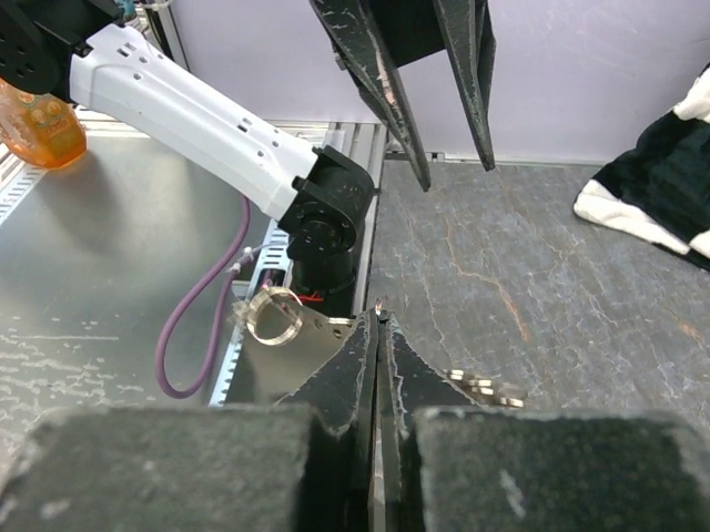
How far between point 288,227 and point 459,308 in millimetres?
198

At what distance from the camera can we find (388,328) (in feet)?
0.418

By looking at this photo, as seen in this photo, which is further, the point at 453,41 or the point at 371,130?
the point at 371,130

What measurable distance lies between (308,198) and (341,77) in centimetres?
35.8

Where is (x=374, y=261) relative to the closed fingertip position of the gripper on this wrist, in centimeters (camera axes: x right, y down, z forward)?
(1.6, -2.3, 40.3)

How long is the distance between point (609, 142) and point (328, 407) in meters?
0.769

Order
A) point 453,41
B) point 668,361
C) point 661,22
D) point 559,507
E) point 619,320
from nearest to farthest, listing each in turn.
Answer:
point 559,507 < point 453,41 < point 668,361 < point 619,320 < point 661,22

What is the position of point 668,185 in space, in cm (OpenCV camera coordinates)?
(37.1, -9.5, 54.2)

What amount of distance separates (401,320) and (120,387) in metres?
0.275

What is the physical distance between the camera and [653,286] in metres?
0.505

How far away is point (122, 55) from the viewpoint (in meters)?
0.378

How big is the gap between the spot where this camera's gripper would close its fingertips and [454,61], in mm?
116

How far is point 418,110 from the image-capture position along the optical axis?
714 millimetres

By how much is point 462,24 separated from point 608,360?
382 millimetres

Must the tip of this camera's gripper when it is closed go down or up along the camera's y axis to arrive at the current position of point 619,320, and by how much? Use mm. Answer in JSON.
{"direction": "down", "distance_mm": 40}

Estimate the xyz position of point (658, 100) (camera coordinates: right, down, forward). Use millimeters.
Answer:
(427, -234, 646)

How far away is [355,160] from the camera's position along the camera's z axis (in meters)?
0.679

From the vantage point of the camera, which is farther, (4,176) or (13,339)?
(4,176)

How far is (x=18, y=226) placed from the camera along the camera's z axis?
614mm

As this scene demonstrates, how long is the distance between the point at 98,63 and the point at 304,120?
1.330ft

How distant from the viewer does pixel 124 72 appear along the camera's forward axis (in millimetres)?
376

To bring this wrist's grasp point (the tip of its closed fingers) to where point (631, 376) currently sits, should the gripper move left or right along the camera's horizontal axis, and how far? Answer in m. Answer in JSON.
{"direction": "right", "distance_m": 0.256}

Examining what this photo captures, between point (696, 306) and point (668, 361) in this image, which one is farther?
point (696, 306)

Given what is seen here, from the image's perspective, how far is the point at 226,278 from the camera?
53.4 cm

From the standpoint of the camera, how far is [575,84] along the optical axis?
0.649 metres

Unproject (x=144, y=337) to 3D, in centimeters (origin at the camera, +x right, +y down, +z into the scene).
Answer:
(-21.1, 7.2, 49.5)

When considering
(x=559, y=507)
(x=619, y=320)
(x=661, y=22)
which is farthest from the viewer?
(x=661, y=22)
